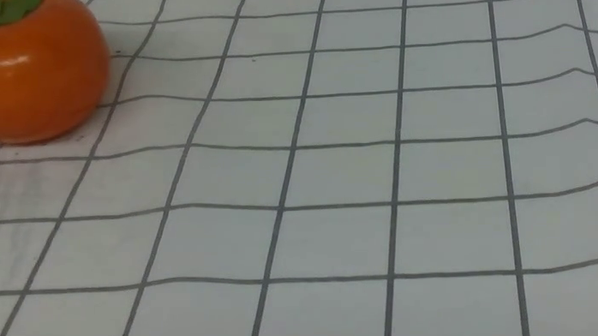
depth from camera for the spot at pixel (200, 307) Depth: 30.4cm.
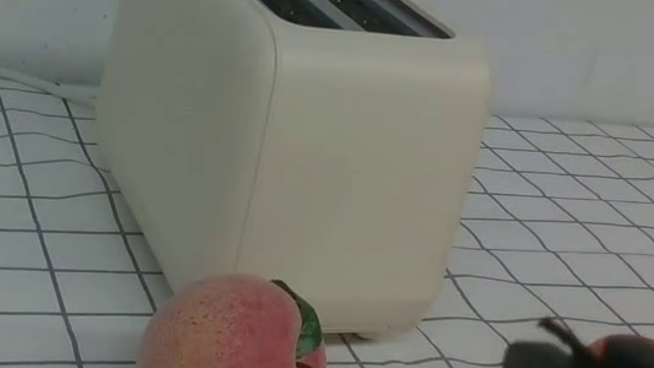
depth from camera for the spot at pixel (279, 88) Depth: 46.1cm.
